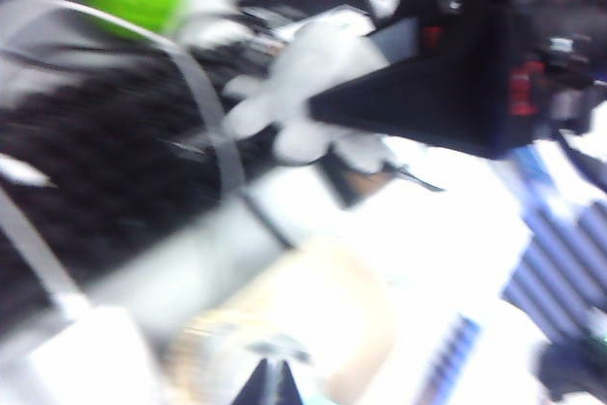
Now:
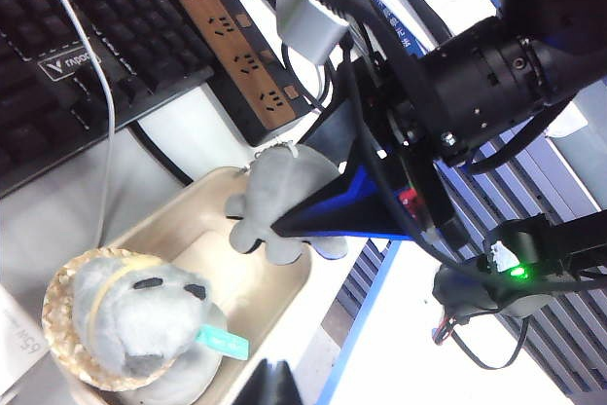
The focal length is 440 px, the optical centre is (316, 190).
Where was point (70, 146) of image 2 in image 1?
[199, 216]
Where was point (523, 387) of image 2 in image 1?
out of view
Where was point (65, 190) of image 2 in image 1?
[191, 254]
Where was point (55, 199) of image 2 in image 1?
[183, 262]
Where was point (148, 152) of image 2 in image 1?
[258, 219]
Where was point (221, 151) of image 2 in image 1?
[320, 218]
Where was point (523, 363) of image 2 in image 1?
out of view
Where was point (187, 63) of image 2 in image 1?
hidden
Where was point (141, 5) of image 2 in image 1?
hidden
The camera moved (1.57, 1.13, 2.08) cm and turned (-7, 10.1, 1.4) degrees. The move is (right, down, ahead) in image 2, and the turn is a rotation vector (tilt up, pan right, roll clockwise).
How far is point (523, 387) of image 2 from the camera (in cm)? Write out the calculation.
In image 1: out of view, so can't triangulate
Depth by eye ≈ 56.8 cm
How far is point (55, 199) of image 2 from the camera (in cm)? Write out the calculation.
In image 1: (183, 262)
Lens distortion: small
With the camera's turn undone = (183, 262) rotated by (7, -10.1, -1.4) degrees = (96, 215)
Parallax in x = 96 − 55 = 41 px
Pixels from centre = 96 − 316 = -220 px
Depth = (focal length × move right − pixels from centre × move ahead) / parallax = (440 × 1.57 − (-220) × 2.08) / 41 = (690.8 − (-457.6)) / 41 = 1148.4 / 41 = 28.0 cm
